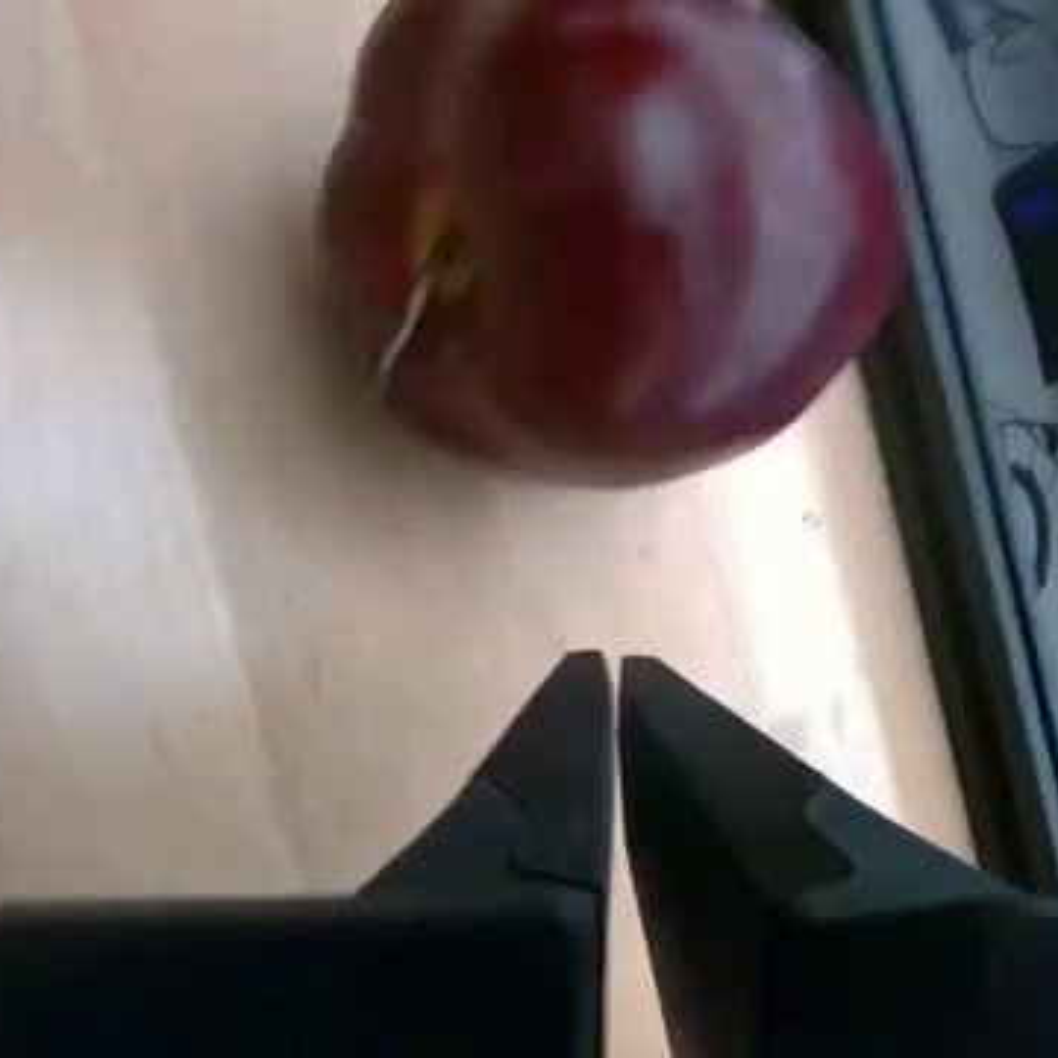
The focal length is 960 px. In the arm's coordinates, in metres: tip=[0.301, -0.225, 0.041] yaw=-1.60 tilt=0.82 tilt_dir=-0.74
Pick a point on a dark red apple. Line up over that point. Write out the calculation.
Dark red apple: pixel (615, 174)
Spot straight below the gripper: (414, 710)
Error right in the picture ≈ -0.009 m (as if seen from straight overhead; perspective puts the point's pixel right of the landing spot)
Error up in the picture ≈ 0.057 m
Picture right, in the arm's axes = (cos(yaw), sin(yaw)) = (cos(-1.60), sin(-1.60)) = (-0.029, -1.000)
Picture up, in the arm's axes = (-sin(yaw), cos(yaw)) = (1.000, -0.029)
Move = error right * picture right + error up * picture up = -0.009 * (-0.029, -1.000) + 0.057 * (1.000, -0.029) = (0.057, 0.007) m
New position = tip + move = (0.301, -0.225) + (0.057, 0.007) = (0.358, -0.218) m
Distance to move = sqrt(0.057^2 + 0.007^2) = 0.057 m
Lined up to begin with (within 0.02 m)? 0.057 >= 0.02, so no
